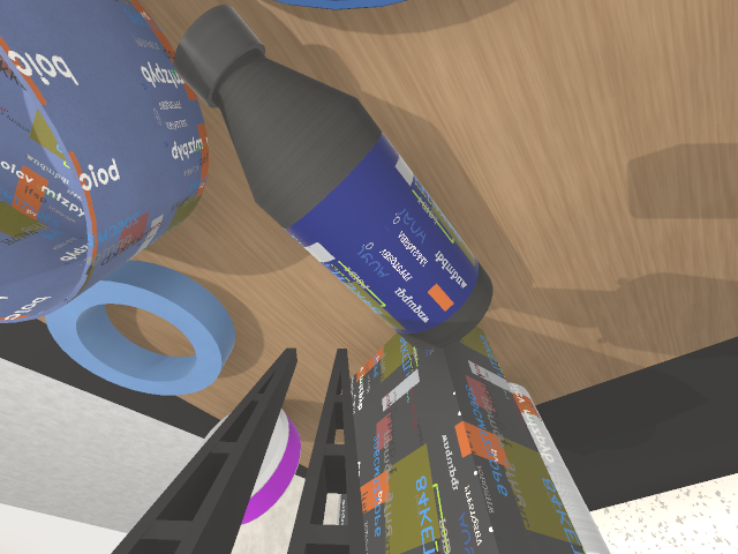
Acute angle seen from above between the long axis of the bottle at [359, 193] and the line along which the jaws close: 50 deg
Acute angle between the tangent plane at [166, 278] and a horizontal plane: 90 deg
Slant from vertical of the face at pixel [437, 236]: 37 deg
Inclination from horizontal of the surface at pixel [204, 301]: 90 deg
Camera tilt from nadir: 33 deg
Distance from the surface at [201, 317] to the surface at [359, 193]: 5.7 inches
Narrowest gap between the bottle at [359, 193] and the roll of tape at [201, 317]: 3.8 inches
